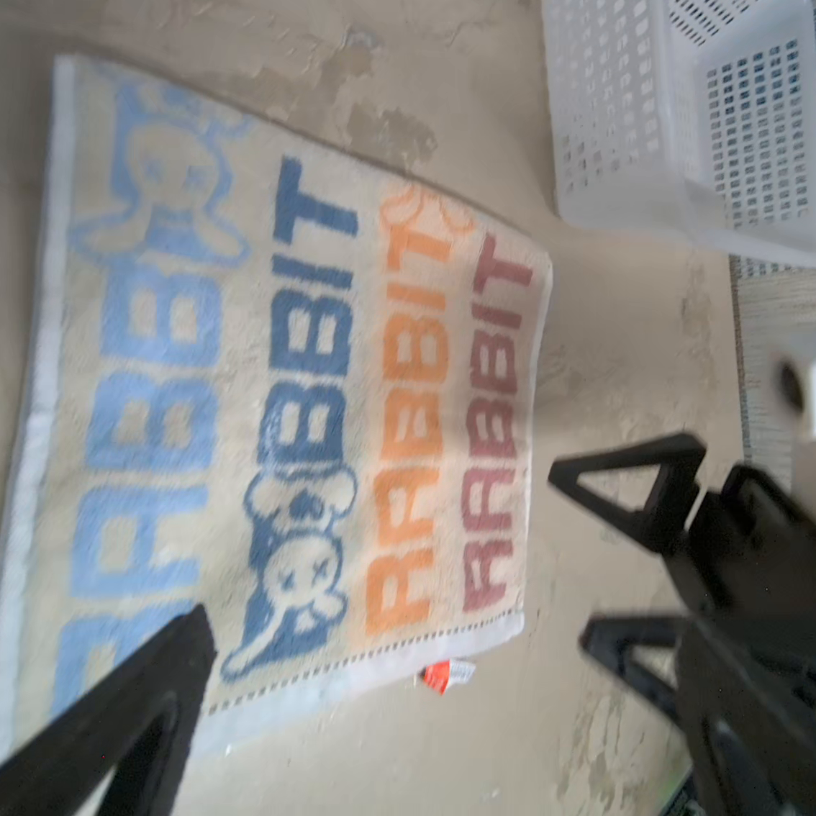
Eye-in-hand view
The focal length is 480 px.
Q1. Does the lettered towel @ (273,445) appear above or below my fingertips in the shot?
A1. above

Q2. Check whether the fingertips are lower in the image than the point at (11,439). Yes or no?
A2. yes

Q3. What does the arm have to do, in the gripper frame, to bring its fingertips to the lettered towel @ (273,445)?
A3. left: 0.075 m; down: 0.038 m; forward: 0.120 m

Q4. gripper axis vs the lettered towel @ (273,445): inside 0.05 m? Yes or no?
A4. no

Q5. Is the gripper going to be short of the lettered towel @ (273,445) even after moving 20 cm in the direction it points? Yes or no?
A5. no

